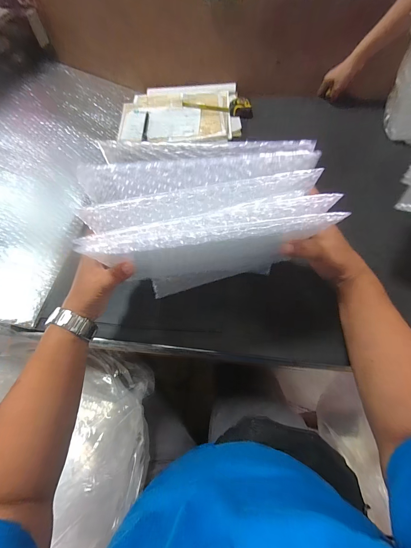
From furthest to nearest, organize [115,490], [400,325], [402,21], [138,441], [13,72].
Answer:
[13,72] > [402,21] > [138,441] > [115,490] > [400,325]

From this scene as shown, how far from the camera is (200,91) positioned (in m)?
0.783

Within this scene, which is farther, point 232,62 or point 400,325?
point 232,62

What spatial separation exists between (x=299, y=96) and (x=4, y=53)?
0.839 metres

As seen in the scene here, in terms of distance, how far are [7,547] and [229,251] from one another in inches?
16.62

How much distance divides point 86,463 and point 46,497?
11.1 centimetres

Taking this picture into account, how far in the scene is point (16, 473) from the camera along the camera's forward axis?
255mm

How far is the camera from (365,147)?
77.6cm

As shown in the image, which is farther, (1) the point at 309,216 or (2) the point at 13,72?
(2) the point at 13,72

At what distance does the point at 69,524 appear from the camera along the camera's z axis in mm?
328

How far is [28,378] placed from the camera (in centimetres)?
28.7

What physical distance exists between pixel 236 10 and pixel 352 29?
310mm

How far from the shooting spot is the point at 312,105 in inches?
32.23

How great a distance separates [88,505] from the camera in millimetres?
347

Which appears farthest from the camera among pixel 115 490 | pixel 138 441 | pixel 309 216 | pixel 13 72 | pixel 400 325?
pixel 13 72

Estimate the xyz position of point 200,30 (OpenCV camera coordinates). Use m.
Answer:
(-0.014, -0.676, 0.717)

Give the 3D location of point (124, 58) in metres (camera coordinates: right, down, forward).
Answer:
(-0.246, -0.655, 0.784)

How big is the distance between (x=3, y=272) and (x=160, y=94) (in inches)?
27.17

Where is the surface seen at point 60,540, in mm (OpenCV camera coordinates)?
(-177, 327, 316)

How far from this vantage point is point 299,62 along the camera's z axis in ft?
2.480

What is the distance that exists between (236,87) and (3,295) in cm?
83.2

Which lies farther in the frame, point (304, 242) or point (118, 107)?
point (118, 107)

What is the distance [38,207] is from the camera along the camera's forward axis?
548mm
